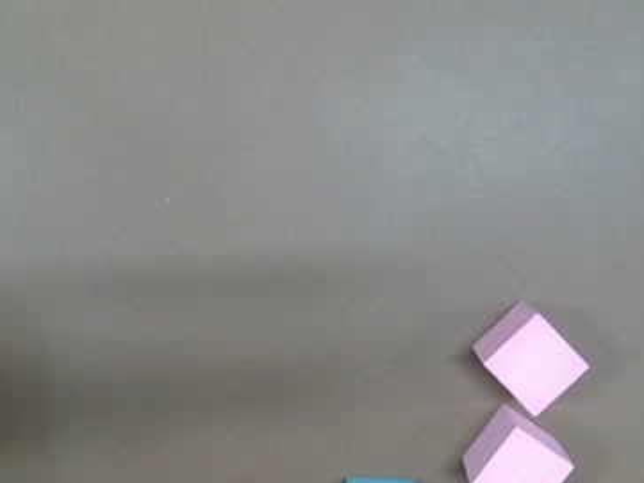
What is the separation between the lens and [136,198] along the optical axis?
60.3cm

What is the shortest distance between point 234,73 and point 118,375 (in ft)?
0.926

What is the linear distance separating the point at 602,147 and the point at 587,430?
0.245m

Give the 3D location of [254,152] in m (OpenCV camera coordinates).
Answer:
(-0.057, -0.074, 0.593)

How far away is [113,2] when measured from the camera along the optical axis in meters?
0.592

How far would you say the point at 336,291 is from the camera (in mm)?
596

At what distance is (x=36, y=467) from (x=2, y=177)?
0.871 feet

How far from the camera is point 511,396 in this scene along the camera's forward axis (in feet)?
1.940

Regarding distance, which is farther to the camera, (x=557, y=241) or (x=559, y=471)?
(x=557, y=241)

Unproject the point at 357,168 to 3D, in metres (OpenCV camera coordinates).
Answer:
(0.030, -0.061, 0.588)

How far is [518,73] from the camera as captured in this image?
0.573 m

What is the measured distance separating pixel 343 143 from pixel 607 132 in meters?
0.218

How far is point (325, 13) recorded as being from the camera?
0.580 metres

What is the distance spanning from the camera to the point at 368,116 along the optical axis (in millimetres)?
584

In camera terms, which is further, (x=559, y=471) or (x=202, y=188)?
(x=202, y=188)

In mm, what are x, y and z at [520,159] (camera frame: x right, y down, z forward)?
(165, -68, 577)

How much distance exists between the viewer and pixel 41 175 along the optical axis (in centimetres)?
60.8

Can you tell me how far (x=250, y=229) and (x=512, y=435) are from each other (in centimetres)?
27.7

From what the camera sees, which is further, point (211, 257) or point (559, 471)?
point (211, 257)

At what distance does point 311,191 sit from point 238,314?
12.5 centimetres

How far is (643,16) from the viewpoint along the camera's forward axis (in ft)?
1.844
